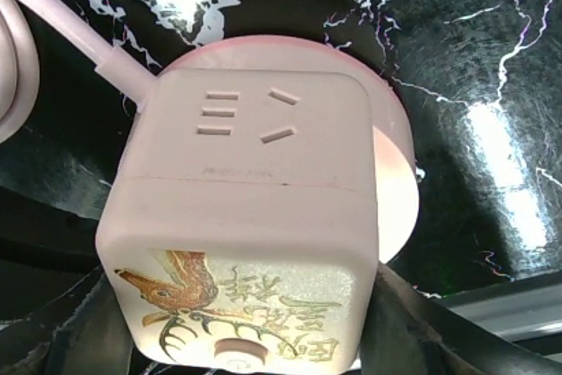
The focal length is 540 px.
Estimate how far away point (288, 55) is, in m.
0.152
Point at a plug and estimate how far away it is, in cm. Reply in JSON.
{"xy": [236, 240], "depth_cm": 10.5}
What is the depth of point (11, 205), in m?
0.158
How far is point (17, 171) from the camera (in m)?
0.221
